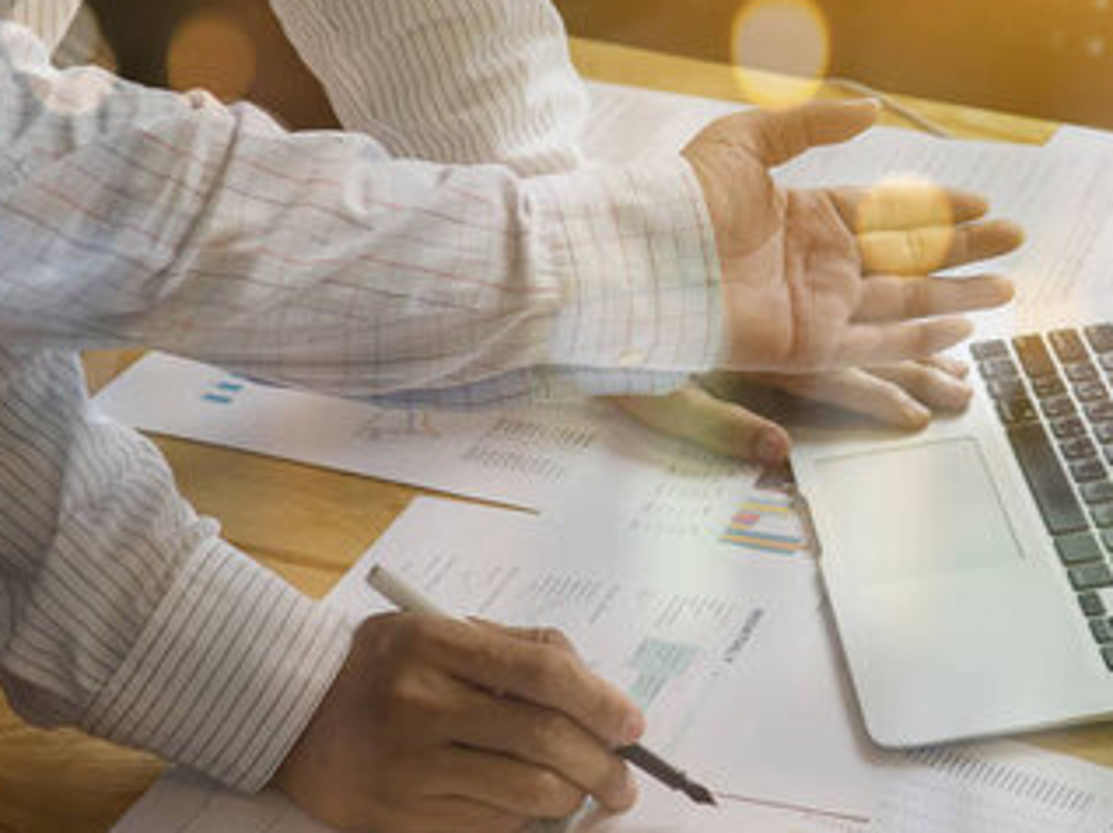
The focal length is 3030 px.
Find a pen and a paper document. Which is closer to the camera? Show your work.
Pen: at (624, 754), depth ≈ 97.7 cm
Paper document: at (453, 446), depth ≈ 115.3 cm
Depths: 97.7 < 115.3
Answer: pen
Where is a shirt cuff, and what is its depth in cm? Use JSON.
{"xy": [225, 670], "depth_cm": 98.0}
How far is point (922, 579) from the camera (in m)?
1.054
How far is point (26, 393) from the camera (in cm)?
100.2
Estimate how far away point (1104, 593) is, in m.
1.035
